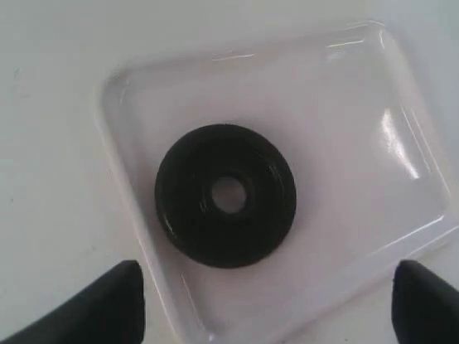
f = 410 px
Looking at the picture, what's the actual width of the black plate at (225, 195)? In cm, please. ~10.3 cm.
